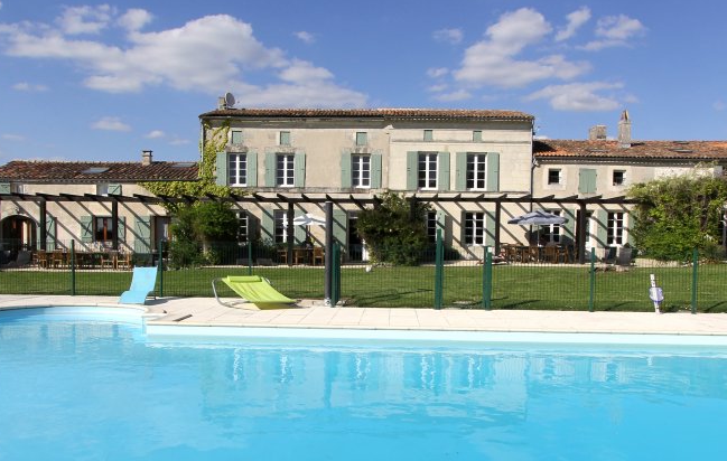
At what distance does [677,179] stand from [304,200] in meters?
13.7

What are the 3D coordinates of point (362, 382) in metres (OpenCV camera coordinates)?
(-0.01, 1.81, 7.61)

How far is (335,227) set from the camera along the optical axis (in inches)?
992

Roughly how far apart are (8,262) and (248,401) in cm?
1922

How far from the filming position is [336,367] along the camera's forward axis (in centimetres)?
833

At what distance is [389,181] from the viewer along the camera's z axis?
25709mm

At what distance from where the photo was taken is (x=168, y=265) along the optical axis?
20910 millimetres

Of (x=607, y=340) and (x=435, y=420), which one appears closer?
(x=435, y=420)

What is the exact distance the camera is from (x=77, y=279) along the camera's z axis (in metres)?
18.0

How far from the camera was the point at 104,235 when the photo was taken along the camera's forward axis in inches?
1014

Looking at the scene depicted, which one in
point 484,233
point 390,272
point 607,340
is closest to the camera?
point 607,340

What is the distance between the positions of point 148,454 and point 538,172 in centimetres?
2297

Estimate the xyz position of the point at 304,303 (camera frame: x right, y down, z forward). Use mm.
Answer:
(-1201, 1497, 13073)

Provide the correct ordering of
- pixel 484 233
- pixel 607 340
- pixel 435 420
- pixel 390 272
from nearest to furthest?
pixel 435 420 → pixel 607 340 → pixel 390 272 → pixel 484 233

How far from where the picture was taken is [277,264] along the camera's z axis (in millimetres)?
23297

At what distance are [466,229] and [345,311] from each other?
46.9 feet

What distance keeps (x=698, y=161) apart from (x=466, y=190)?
9243 millimetres

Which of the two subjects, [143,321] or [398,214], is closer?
[143,321]

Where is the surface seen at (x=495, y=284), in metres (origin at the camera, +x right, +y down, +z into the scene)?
(3.46, 1.43, 16.68)

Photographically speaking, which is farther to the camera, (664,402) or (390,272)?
(390,272)

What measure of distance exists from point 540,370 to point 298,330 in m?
3.82

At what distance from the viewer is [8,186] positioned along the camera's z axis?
88.0 feet

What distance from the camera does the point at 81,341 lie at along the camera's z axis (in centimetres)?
1017
